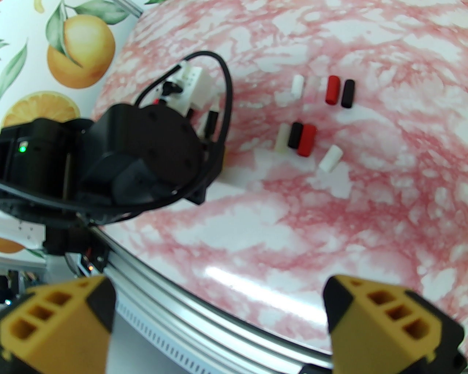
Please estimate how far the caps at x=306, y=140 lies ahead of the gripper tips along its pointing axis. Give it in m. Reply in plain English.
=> 0.202 metres from the fingertips.
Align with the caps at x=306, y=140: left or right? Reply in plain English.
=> I'd say right.
